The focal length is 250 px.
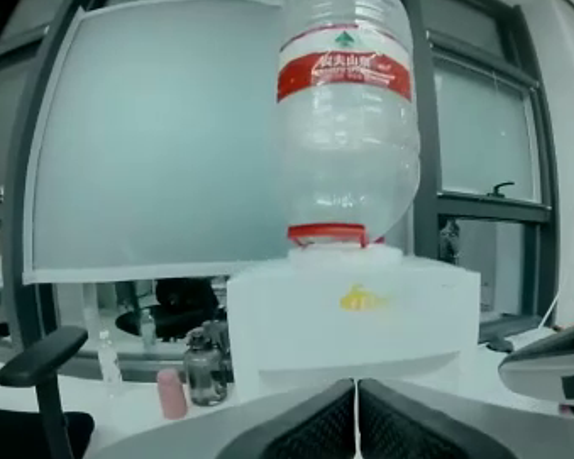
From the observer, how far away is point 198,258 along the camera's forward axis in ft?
2.995

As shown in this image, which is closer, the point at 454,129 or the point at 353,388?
the point at 353,388

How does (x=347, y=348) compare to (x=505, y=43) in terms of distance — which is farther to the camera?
(x=505, y=43)

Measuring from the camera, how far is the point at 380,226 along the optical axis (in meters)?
0.333

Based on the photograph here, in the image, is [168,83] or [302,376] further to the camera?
[168,83]

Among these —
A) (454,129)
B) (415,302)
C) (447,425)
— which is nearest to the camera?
(447,425)

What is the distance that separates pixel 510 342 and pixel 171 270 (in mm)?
1422

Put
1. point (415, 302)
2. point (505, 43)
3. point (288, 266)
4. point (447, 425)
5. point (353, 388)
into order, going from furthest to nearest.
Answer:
1. point (505, 43)
2. point (288, 266)
3. point (415, 302)
4. point (353, 388)
5. point (447, 425)

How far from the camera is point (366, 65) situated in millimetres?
289

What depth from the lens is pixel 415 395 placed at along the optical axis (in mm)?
75

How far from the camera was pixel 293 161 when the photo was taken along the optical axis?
32.6 cm

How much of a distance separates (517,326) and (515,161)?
0.882m

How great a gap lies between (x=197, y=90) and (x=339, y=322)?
1.013 metres

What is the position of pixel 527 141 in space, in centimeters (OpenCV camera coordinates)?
(128.0, -54.2, 99.5)

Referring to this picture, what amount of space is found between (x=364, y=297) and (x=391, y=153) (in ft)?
0.612

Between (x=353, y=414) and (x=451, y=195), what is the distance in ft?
3.410

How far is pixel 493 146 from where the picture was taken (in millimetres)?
976

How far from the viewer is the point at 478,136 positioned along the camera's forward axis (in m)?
0.972

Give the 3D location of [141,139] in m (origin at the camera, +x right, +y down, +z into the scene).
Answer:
(-0.544, -0.332, 0.915)

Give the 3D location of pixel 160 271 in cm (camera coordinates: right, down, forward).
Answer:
(-45.8, 14.2, 90.1)

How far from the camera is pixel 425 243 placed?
0.862 m

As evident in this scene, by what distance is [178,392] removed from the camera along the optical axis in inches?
24.98

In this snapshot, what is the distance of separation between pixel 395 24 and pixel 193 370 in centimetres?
91.4
